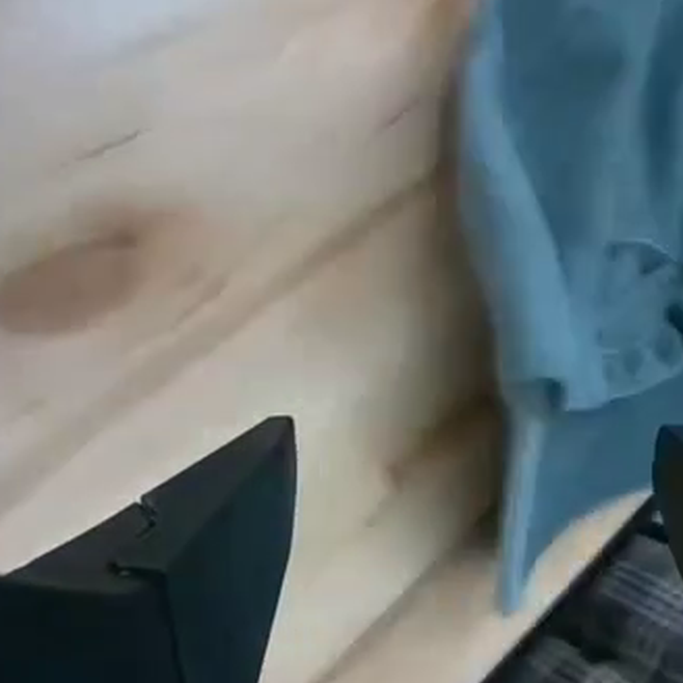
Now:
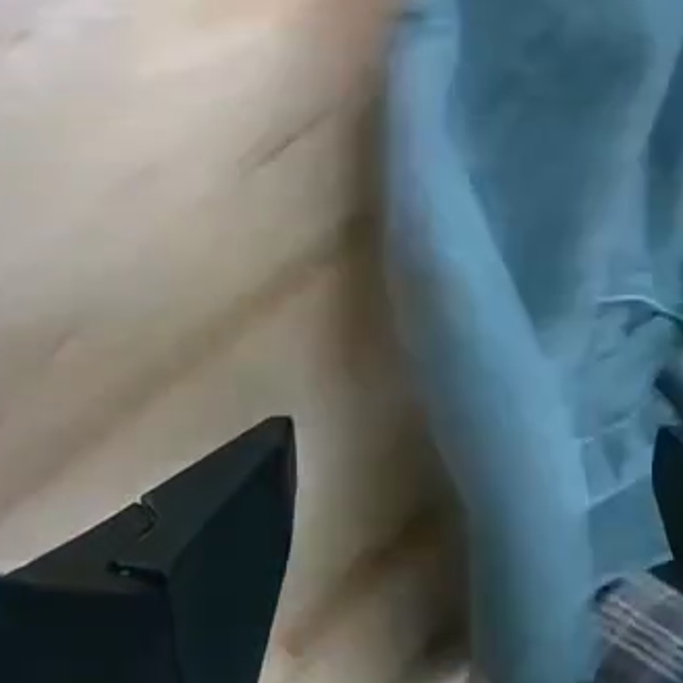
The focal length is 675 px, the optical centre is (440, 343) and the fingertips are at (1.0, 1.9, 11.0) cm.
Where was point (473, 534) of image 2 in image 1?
[511, 429]
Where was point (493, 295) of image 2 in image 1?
[530, 229]
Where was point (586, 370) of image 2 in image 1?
[605, 297]
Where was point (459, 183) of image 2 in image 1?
[506, 147]
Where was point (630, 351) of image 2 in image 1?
[643, 290]
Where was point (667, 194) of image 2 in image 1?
[661, 165]
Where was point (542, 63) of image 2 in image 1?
[559, 63]
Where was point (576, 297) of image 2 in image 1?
[590, 234]
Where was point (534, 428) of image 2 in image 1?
[556, 346]
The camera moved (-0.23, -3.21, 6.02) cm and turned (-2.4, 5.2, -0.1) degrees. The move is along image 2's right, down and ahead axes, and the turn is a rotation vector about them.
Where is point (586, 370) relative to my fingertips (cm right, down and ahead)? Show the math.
Match in image 1: (605, 297)
Lens distortion: small
With the camera's turn undone = (605, 297) rotated by (2.4, -5.2, 0.1) degrees = (542, 270)
Disparity in y = 270 - 370 = -100 px
Pixels from centre = 270 - 343 = -73 px
Depth = (focal length × move down - pixels from centre × move ahead) / disparity = (675 × (-3.21) - (-73) × 6.02) / (-100) = (-2166.75 - (-439.46)) / (-100) = -1727.29 / (-100) = 17.3 cm
Right of the camera = (x - centre x) × depth / focal length = (586 - 440) × 17.3 / 675 = 3.7 cm
Down from the camera = (y - centre y) × depth / focal length = (370 - 343) × 17.3 / 675 = 0.7 cm
From the fingertips = (right, down, depth) - fingertips = (3.7, 0.7, 17.3) - (1.0, 1.9, 11.0) = (2.7, -1.2, 6.3) cm
Between the fingers? no
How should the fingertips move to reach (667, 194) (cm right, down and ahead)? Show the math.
Match in image 1: (661, 165)
Lens distortion: small
With the camera's turn undone = (661, 165) rotated by (2.4, -5.2, 0.1) degrees = (597, 140)
Disparity in x = 597 - 667 = -70 px
Pixels from centre = 597 - 440 = 157 px
Depth = (focal length × move right - pixels from centre × move ahead) / disparity = (675 × (-0.23) - 157 × 6.02) / (-70) = (-155.25 - 945.14) / (-70) = -1100.39 / (-70) = 15.7 cm
Right of the camera = (x - centre x) × depth / focal length = (667 - 440) × 15.7 / 675 = 5.3 cm
Down from the camera = (y - centre y) × depth / focal length = (194 - 343) × 15.7 / 675 = -3.5 cm
From the fingertips = (right, down, depth) - fingertips = (5.3, -3.5, 15.7) - (1.0, 1.9, 11.0) = (4.3, -5.4, 4.7) cm
Between the fingers? no
